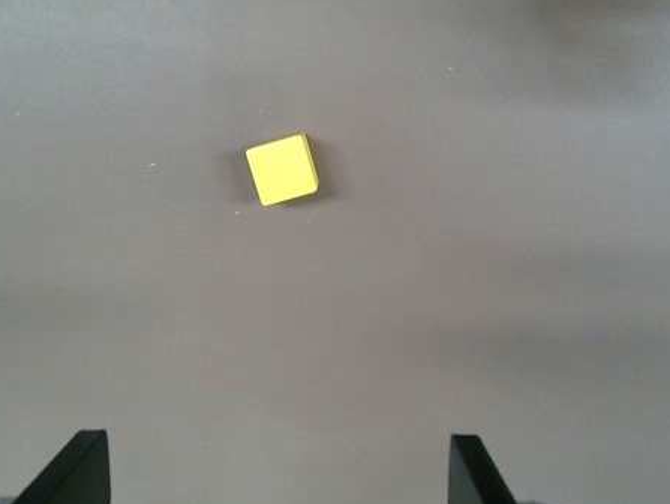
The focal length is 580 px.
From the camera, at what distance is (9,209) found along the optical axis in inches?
21.55

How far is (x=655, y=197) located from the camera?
0.54m

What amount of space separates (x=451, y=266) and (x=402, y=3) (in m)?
0.24

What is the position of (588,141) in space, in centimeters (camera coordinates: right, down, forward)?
(22.9, -10.0, 52.5)

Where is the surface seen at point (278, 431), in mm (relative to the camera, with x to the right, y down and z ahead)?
(-59, 186, 605)

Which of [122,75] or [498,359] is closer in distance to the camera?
[122,75]

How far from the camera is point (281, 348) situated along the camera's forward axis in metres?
0.58

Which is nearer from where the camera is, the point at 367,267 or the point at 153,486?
the point at 367,267

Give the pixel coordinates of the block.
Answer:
(284, 168)

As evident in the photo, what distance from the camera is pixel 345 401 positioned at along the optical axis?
595 mm

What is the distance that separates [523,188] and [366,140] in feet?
0.50

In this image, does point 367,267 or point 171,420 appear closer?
point 367,267

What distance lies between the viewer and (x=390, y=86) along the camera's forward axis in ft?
1.69

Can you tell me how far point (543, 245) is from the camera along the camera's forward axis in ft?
1.80

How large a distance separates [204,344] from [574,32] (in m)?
0.45

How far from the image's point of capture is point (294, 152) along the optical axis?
18.99 inches

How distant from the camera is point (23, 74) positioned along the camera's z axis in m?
0.52

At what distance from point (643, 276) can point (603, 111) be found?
0.16m
